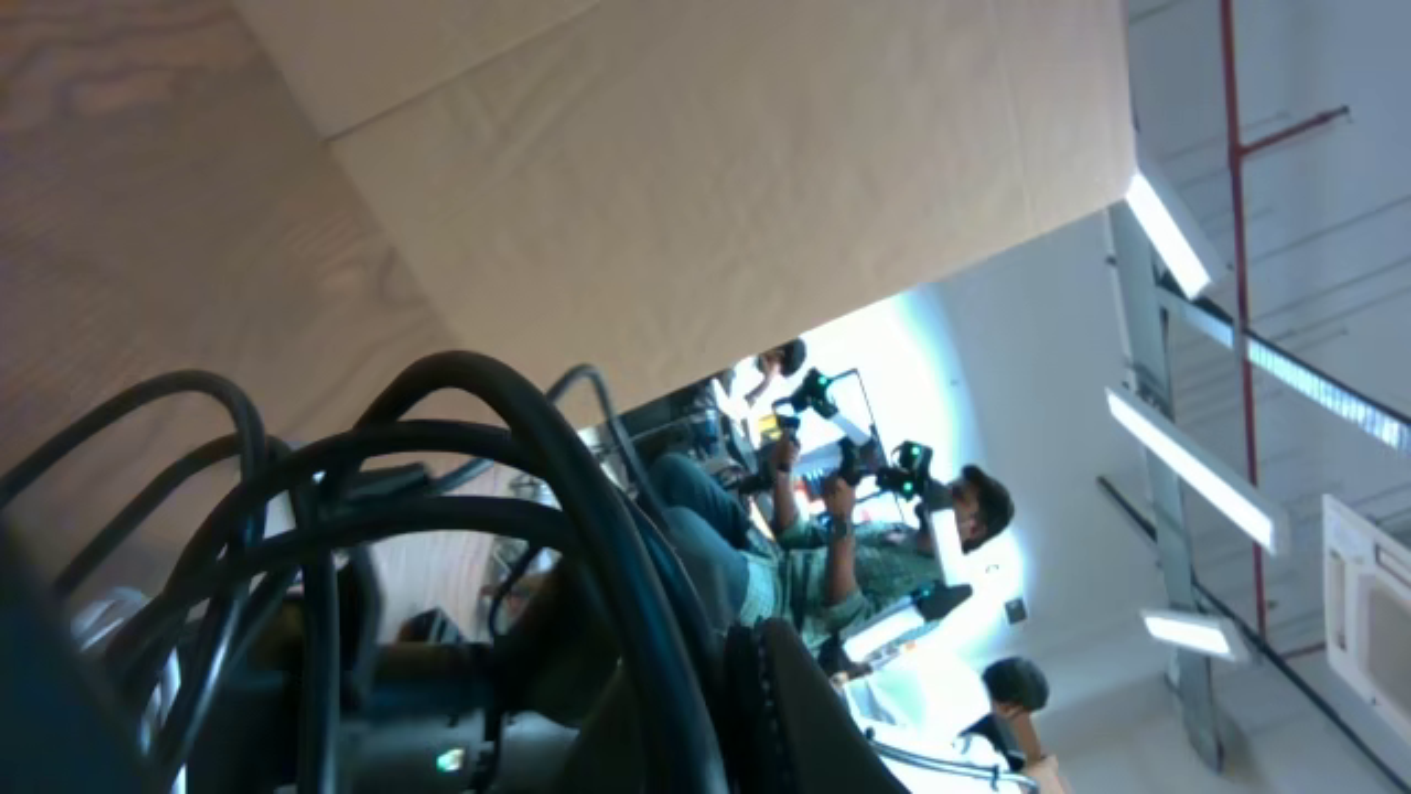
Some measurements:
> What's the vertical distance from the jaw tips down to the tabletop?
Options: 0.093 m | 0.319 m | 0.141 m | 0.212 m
0.319 m
